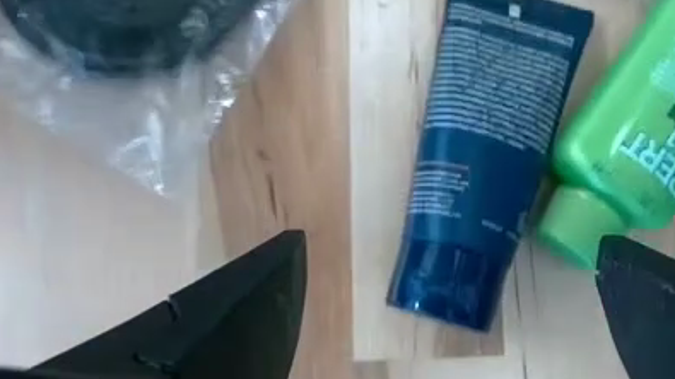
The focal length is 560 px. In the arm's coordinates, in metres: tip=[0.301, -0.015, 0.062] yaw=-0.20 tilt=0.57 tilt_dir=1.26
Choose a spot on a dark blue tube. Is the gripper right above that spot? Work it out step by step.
Dark blue tube: pixel (477, 168)
Where the gripper would land: (437, 274)
Offset right in the image ≈ 0.011 m
Offset up in the image ≈ 0.027 m
Image right, in the arm's axes = (cos(yaw), sin(yaw)) = (cos(-0.20), sin(-0.20)) = (0.980, -0.199)
Image up, in the arm's axes = (-sin(yaw), cos(yaw)) = (0.199, 0.980)
Move = offset right × image right + offset up × image up = 0.011 × (0.980, -0.199) + 0.027 × (0.199, 0.980) = (0.016, 0.024) m
New position = tip + move = (0.301, -0.015) + (0.016, 0.024) = (0.317, 0.009) m
Length of the move = √(0.016² + 0.024²) = 0.029 m
Lined up (within 0.02 m)? 0.029 ≥ 0.02, so no
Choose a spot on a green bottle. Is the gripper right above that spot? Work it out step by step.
Green bottle: pixel (674, 99)
Where the gripper would land: (437, 274)
Offset right in the image ≈ 0.062 m
Offset up in the image ≈ 0.044 m
Image right, in the arm's axes = (cos(yaw), sin(yaw)) = (cos(-0.20), sin(-0.20)) = (0.980, -0.199)
Image up, in the arm's axes = (-sin(yaw), cos(yaw)) = (0.199, 0.980)
Move = offset right × image right + offset up × image up = 0.062 × (0.980, -0.199) + 0.044 × (0.199, 0.980) = (0.070, 0.031) m
New position = tip + move = (0.301, -0.015) + (0.070, 0.031) = (0.371, 0.016) m
Length of the move = √(0.070² + 0.031²) = 0.077 m
Lined up (within 0.02 m)? 0.077 ≥ 0.02, so no
